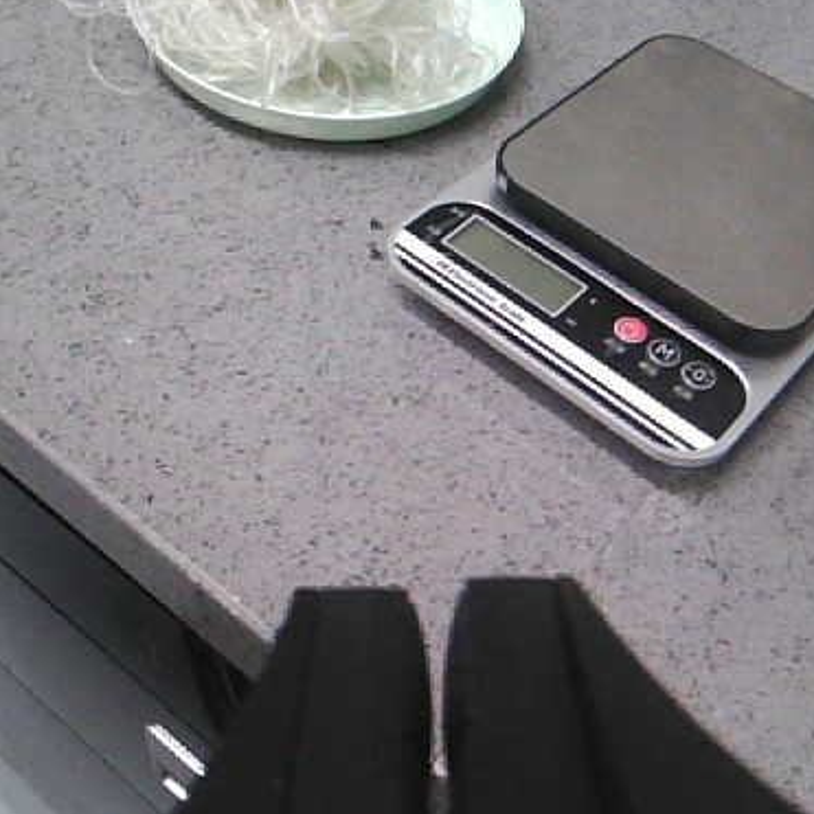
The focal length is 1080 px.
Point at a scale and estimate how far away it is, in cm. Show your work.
Location: (665, 244)
Endpoints: (542, 116), (813, 352)
Apparent span = √((813 − 542)² + (352 − 116)²) = 359 px
True span ≈ 14.1 cm
Distance = focal length × true span ÷ apparent span = 1080 × 14.1 ÷ 359 = 42.4 cm
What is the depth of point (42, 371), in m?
0.38
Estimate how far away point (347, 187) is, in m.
0.45
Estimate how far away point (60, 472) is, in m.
0.35
